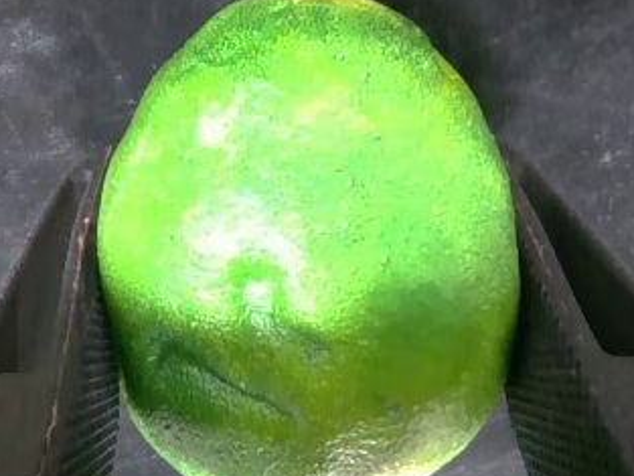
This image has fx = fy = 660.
distance camera the spot at x=77, y=221
(in millimetres) Reply in plain English. Answer: The spot at x=77, y=221 sits about 100 mm away.
Where in the image do you see a round green fruit, and how far from the camera (in millimetres)? Answer: x=300, y=270, 80 mm
